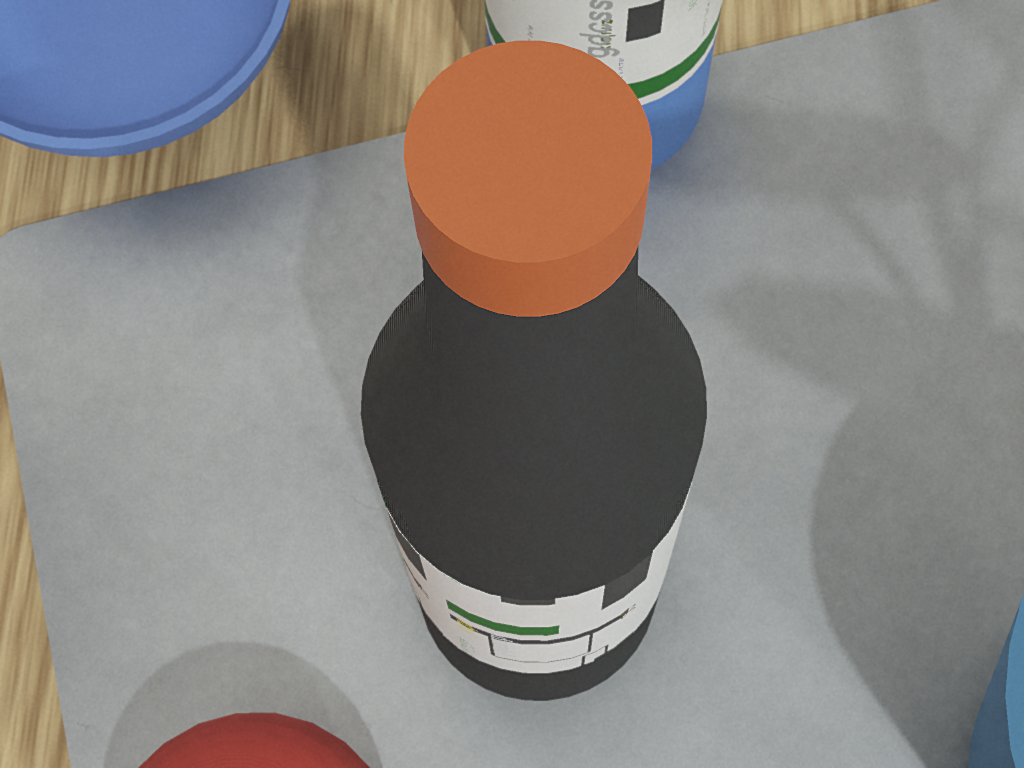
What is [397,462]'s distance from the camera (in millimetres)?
275

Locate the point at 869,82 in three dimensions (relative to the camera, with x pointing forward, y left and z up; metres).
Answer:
(0.464, -0.100, 0.084)

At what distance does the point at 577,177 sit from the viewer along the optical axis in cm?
19.9

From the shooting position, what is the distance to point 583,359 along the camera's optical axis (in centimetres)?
23.1

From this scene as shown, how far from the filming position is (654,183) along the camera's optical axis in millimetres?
455

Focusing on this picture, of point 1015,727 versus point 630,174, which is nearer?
point 630,174

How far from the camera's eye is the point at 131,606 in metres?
0.42

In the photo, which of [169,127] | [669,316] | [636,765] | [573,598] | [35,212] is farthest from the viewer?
[35,212]

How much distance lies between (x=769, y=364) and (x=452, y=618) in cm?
13.5

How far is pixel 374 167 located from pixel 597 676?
155mm

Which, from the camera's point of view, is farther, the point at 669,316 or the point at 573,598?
the point at 573,598

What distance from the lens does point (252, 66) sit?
43.5 centimetres

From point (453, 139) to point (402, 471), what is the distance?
86 millimetres

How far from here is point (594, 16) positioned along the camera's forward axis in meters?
0.38

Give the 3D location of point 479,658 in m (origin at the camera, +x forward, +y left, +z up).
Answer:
(0.369, 0.007, -0.061)

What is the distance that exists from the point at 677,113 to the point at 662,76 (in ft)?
0.09

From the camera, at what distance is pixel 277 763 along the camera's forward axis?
34.9cm

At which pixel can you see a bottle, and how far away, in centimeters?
(533, 376), 23.2 centimeters
